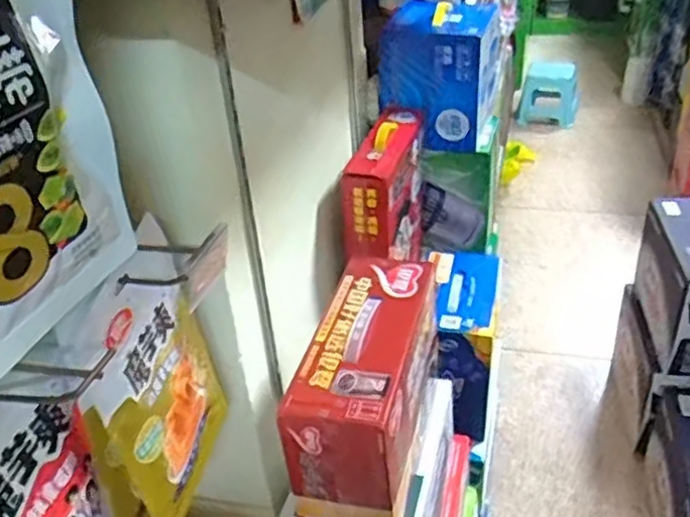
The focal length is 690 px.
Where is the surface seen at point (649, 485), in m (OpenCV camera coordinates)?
(0.740, 0.552, 1.644)

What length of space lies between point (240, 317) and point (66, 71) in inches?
15.41

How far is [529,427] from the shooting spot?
6.202 feet

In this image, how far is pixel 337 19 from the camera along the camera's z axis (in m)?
0.93

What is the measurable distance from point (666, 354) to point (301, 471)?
1.25 meters

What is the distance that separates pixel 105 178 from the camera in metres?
0.46

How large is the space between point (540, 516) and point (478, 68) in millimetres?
1099

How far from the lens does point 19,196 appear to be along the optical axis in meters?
0.38

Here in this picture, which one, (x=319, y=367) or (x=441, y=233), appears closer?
(x=319, y=367)

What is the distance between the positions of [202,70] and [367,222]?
0.43 meters

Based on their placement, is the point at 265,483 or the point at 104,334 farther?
the point at 265,483

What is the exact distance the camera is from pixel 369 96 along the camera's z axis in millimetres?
1158

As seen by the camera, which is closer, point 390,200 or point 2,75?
point 2,75

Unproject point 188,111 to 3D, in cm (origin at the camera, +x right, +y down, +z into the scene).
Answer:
(-14.2, -13.4, 62.8)

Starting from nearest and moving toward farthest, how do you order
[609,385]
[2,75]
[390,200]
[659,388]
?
[2,75] < [390,200] < [659,388] < [609,385]

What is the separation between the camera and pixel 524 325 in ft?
7.32

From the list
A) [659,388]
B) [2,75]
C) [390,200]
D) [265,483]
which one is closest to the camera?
[2,75]

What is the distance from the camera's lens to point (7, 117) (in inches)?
14.48

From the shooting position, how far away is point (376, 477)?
659mm

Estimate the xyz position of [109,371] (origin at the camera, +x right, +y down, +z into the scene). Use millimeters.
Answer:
(-175, 84, 514)

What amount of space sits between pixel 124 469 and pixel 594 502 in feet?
4.85

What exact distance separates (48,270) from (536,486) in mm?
1576

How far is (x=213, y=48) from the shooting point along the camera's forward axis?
0.63 metres
